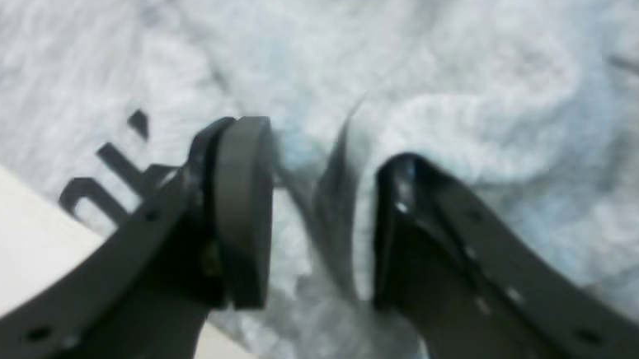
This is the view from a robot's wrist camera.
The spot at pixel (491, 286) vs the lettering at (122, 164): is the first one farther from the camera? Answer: no
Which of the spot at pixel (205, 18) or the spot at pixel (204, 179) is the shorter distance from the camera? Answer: the spot at pixel (204, 179)
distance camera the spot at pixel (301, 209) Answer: 4.6 in
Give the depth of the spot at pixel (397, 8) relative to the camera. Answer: 4.4 in
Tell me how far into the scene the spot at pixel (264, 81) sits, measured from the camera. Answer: 4.6 in
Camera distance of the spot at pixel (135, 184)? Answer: 5.1 in
